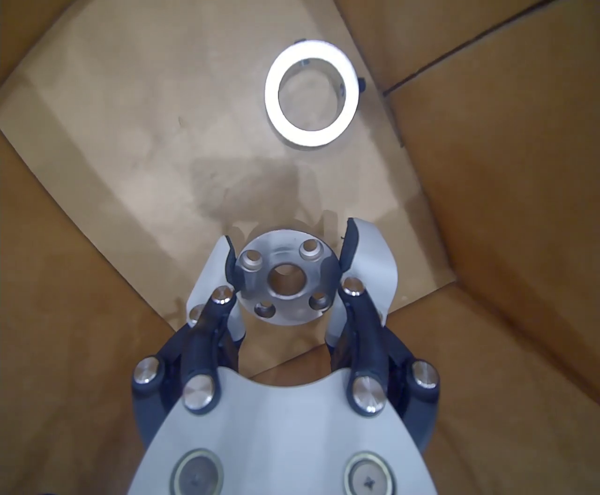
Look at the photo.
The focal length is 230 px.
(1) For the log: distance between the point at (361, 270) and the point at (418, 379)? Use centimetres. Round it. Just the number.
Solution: 4
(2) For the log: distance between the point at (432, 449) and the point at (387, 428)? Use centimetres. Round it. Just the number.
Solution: 10
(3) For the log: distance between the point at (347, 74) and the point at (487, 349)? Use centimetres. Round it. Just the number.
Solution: 19
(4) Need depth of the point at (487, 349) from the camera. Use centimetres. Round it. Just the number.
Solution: 13
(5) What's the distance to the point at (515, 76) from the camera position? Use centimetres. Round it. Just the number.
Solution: 6
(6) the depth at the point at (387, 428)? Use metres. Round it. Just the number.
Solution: 0.05
